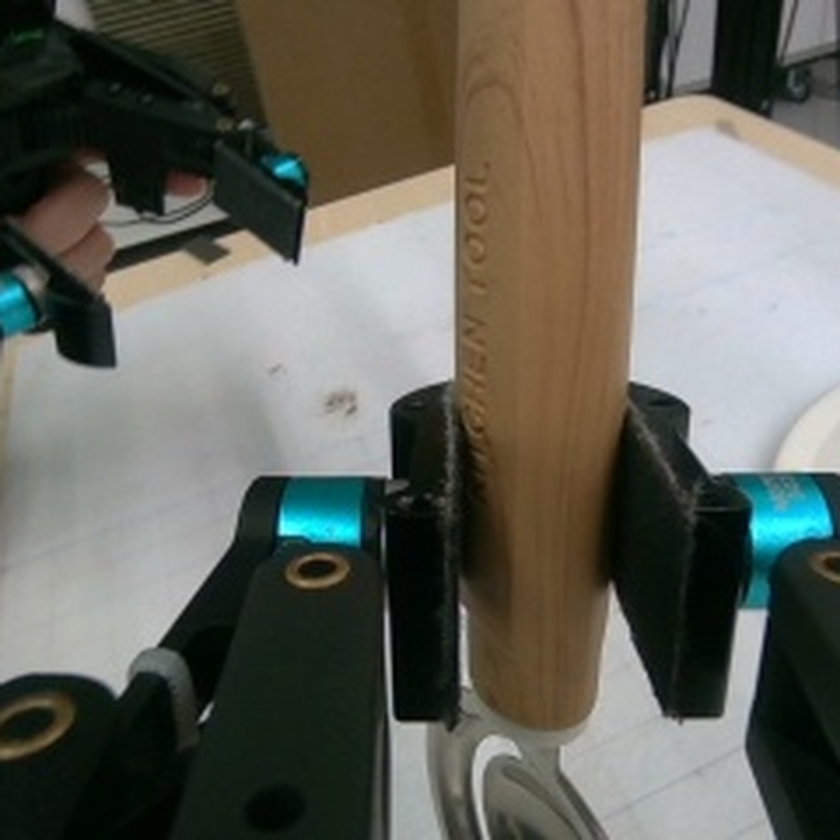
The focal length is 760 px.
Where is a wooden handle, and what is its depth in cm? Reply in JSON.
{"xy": [551, 50], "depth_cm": 7.7}
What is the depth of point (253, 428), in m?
0.375
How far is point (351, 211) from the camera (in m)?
0.583
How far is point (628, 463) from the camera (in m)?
0.089
